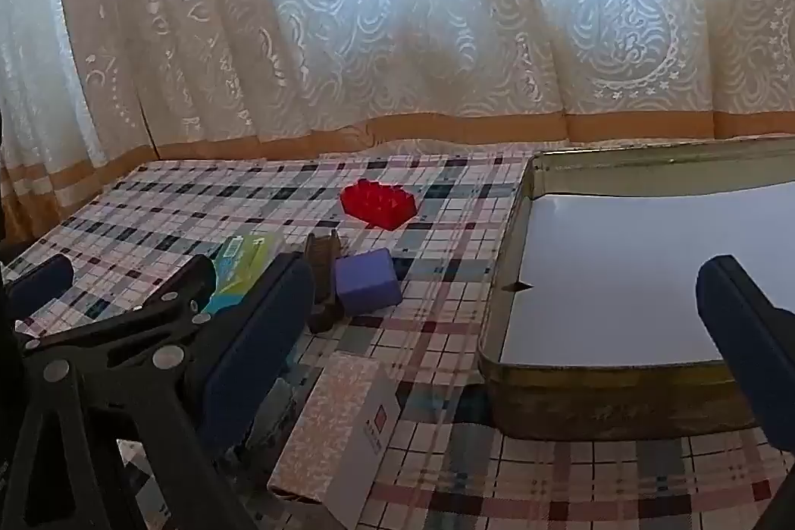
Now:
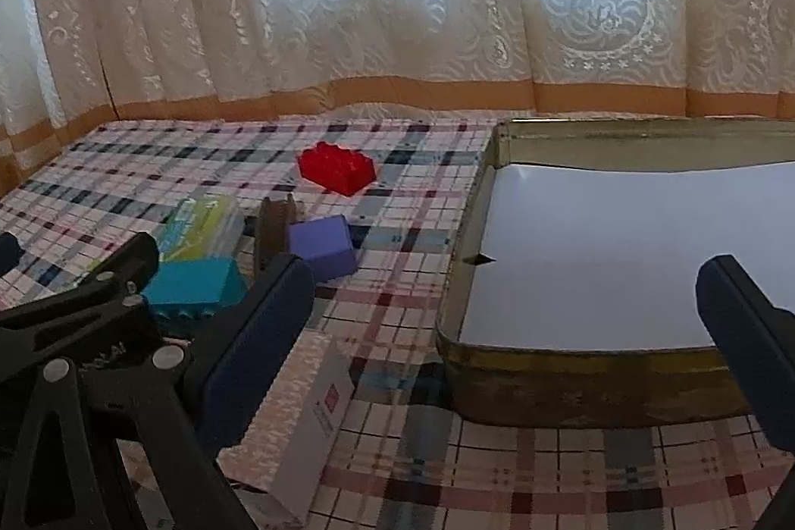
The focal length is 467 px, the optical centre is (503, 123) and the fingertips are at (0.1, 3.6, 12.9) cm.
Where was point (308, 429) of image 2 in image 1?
[359, 446]
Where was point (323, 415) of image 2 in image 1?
[373, 433]
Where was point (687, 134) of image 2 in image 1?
[713, 157]
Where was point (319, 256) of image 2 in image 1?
[364, 288]
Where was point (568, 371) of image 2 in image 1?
[599, 386]
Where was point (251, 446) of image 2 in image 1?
[305, 461]
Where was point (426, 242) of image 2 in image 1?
[467, 271]
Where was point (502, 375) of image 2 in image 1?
[537, 392]
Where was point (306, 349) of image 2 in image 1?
[356, 373]
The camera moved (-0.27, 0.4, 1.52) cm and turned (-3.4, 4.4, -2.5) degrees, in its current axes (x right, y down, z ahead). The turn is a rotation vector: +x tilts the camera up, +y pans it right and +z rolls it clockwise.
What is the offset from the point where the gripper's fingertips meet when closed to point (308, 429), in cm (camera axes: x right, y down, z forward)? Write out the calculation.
In image 1: (359, 446)
Lens distortion: too large to triangulate
Depth ≈ 13.3 cm
Right of the camera ≈ -7.2 cm
Down from the camera ≈ 11.2 cm
Offset = (right, down, depth) - fingertips = (-7.2, 11.2, 13.3) - (0.1, 3.6, 12.9) = (-7.3, 7.6, 0.4) cm
Between the fingers? no
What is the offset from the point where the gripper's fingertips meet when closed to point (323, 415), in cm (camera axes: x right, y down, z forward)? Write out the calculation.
In image 1: (373, 433)
Lens distortion: too large to triangulate
Depth ≈ 14.7 cm
Right of the camera ≈ -7.1 cm
Down from the camera ≈ 11.4 cm
Offset = (right, down, depth) - fingertips = (-7.1, 11.4, 14.7) - (0.1, 3.6, 12.9) = (-7.2, 7.8, 1.8) cm
Between the fingers? no
